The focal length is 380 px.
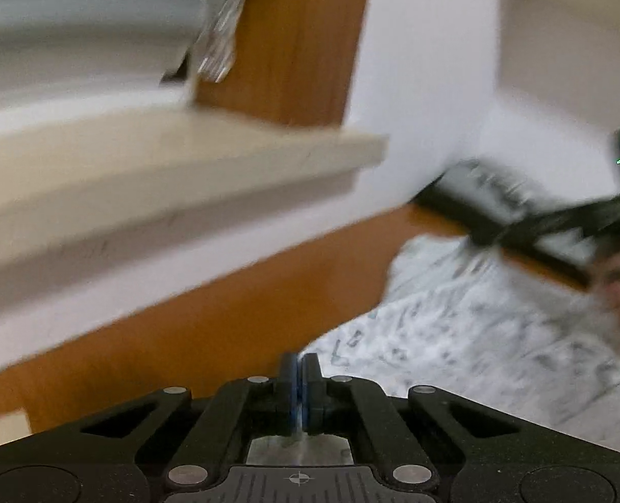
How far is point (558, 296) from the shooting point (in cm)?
36.5

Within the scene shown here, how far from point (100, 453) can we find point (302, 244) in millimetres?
311

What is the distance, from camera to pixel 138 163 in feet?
0.56

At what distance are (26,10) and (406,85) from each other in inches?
14.64

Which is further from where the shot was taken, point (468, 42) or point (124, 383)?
point (468, 42)

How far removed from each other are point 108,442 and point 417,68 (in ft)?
1.48

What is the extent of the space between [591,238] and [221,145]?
256 millimetres

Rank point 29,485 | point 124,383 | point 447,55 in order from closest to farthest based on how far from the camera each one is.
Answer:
1. point 29,485
2. point 124,383
3. point 447,55

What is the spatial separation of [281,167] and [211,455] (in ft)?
0.65

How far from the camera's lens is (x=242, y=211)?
286 millimetres

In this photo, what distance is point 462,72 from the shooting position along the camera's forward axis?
1.673 ft

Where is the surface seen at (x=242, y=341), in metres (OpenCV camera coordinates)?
(-0.044, 0.058, 0.240)

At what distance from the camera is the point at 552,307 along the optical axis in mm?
339

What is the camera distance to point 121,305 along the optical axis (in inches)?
9.00

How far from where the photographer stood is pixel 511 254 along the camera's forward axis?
18.14 inches

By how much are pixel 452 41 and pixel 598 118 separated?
16.50 inches

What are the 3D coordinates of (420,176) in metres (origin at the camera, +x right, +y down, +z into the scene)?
(0.161, -0.110, 0.533)

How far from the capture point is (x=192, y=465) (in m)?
0.06

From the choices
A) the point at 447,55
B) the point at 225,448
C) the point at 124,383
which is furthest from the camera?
the point at 447,55

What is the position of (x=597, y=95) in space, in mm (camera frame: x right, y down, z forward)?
(584, -326, 563)

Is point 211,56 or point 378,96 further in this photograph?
point 378,96

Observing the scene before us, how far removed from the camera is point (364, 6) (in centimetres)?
25.9

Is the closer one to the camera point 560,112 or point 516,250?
point 516,250
